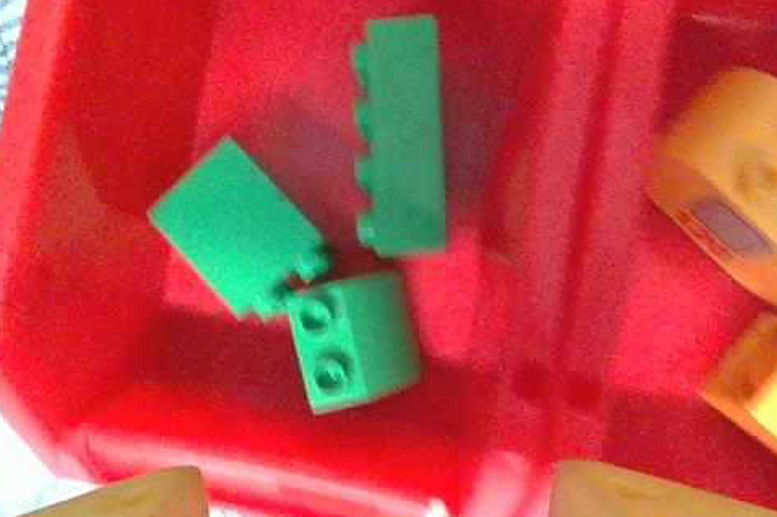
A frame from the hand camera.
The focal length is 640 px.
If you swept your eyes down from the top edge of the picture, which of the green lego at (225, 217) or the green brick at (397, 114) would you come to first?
the green brick

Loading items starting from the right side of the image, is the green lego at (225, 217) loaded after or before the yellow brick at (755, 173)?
after

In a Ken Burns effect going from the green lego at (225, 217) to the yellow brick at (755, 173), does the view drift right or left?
right

